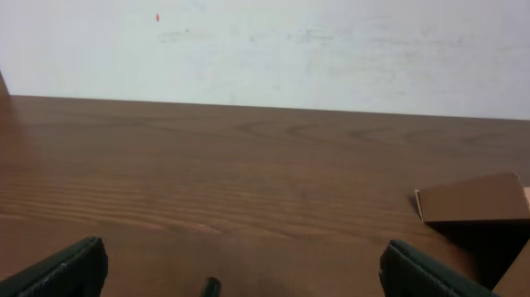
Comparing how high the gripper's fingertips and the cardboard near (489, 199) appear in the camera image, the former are lower.
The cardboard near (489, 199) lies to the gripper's right.
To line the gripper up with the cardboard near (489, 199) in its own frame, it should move 0.214 meters right and 0.079 meters down.
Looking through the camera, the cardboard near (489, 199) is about 0.255 meters away.
